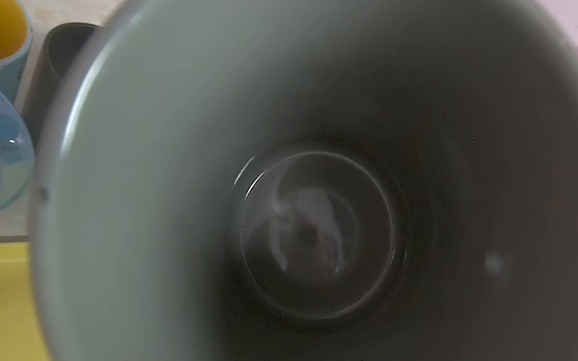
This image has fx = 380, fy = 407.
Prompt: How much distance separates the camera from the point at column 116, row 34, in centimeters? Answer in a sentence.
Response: Relative to the camera, the point at column 116, row 34 sits at a depth of 5.5cm.

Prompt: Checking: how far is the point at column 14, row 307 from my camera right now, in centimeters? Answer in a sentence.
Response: The depth of the point at column 14, row 307 is 27.5cm.

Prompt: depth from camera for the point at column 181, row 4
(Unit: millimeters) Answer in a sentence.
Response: The point at column 181, row 4 is at a depth of 59mm.

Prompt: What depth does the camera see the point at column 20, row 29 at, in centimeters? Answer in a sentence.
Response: Relative to the camera, the point at column 20, row 29 sits at a depth of 25.6cm.

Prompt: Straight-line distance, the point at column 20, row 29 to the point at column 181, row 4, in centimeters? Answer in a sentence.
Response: As the crow flies, the point at column 20, row 29 to the point at column 181, row 4 is 24.9cm.

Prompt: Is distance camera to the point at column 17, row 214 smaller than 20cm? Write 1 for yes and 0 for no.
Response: 0

